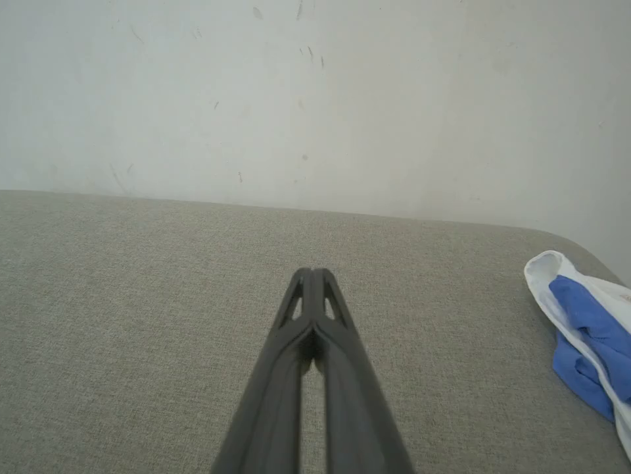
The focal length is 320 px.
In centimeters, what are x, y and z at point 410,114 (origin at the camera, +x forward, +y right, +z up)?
(50.9, 15.0, 19.4)

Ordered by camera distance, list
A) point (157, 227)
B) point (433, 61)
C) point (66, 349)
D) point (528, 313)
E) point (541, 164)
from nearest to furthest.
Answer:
point (66, 349), point (528, 313), point (157, 227), point (433, 61), point (541, 164)

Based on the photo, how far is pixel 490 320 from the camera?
29.2 centimetres

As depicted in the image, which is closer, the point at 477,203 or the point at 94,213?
the point at 94,213

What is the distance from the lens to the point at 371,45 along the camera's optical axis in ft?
1.514

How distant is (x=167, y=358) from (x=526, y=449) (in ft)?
0.828

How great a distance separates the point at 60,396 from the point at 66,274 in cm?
14.3

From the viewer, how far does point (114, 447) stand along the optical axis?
0.192 meters

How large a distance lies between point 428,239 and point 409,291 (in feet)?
0.400

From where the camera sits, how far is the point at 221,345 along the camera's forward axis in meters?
0.251

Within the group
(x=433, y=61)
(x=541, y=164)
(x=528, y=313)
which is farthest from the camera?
(x=541, y=164)

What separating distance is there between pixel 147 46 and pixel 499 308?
606mm

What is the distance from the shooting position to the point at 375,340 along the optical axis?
0.859ft

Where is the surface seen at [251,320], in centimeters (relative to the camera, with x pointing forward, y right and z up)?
(27.3, -5.4, -7.0)

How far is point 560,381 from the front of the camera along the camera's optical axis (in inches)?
9.61

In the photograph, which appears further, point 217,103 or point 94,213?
point 217,103

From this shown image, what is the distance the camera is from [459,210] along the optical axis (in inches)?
23.22

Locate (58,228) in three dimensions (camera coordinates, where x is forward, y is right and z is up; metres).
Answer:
(0.396, -0.323, 0.011)

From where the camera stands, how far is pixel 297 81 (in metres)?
0.501

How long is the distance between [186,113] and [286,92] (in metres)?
0.181

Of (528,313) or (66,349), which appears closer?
(66,349)

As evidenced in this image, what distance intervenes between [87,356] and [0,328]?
0.305ft

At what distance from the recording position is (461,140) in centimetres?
52.2
